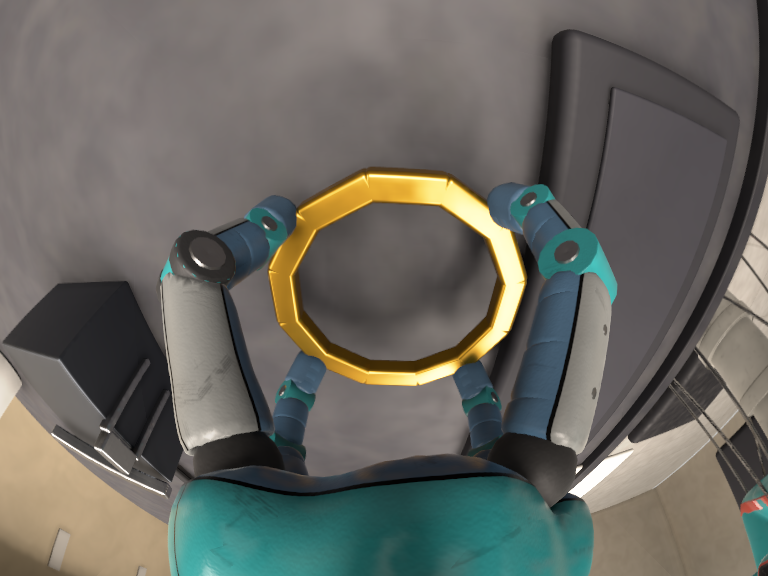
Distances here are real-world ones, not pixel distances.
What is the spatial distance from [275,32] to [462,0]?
0.234 feet

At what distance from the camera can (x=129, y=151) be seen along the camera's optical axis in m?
0.109

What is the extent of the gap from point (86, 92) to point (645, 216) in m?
0.276

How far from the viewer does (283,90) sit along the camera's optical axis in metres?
0.102

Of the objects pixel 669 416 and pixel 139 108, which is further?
pixel 669 416

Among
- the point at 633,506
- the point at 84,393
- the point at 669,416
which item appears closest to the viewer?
the point at 84,393

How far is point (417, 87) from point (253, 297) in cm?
12.6

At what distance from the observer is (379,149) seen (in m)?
0.117

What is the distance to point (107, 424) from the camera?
11.5 cm

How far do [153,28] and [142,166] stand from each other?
2.62 inches

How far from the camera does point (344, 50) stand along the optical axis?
94mm

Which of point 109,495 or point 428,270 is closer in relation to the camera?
point 428,270

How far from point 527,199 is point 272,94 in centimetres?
10.0

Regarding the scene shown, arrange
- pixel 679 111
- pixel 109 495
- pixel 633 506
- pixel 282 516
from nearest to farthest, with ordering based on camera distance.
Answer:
pixel 282 516, pixel 679 111, pixel 109 495, pixel 633 506

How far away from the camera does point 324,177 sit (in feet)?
0.404

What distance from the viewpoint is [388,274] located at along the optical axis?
149mm

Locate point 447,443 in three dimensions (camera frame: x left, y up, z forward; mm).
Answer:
(-53, -130, 241)

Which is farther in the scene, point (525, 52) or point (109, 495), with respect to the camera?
point (109, 495)

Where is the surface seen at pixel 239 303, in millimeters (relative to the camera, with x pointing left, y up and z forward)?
(77, -8, 159)

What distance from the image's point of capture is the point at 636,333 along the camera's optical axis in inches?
5.81

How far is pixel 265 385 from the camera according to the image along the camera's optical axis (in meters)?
0.197

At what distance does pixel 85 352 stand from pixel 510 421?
187 mm

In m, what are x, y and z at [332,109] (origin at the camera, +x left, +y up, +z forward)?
(0.020, 0.068, 0.108)
